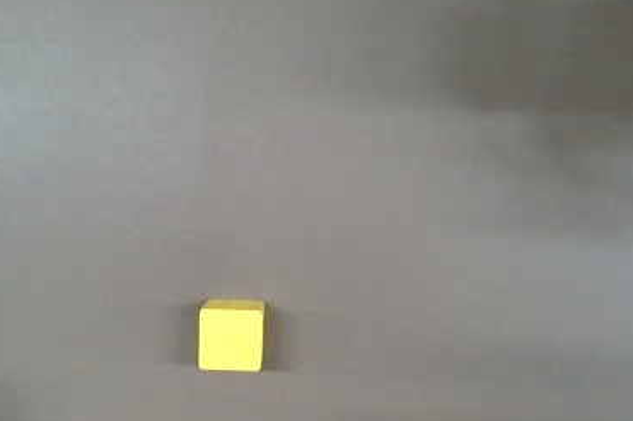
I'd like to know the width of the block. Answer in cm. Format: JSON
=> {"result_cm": 5.3}
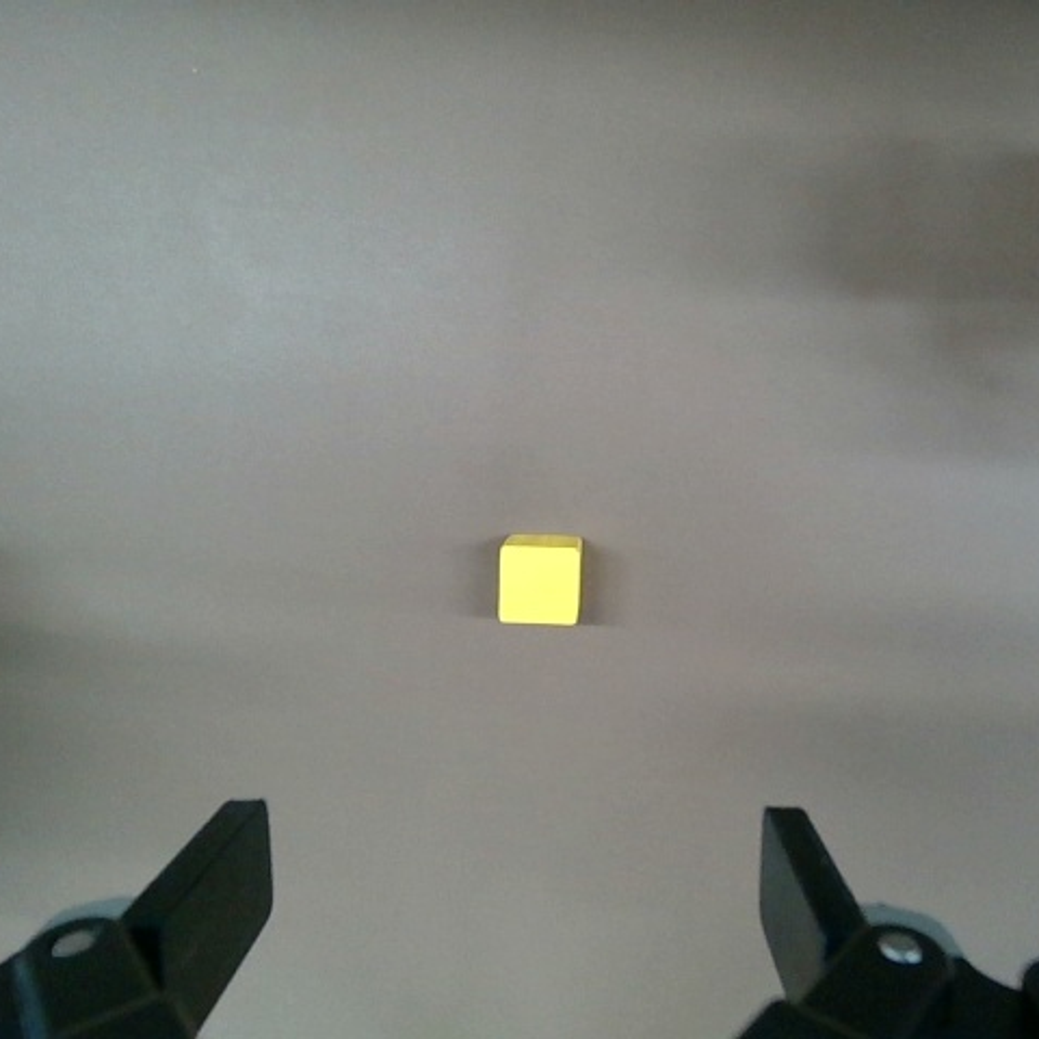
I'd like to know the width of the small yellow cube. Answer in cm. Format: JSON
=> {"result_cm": 5.2}
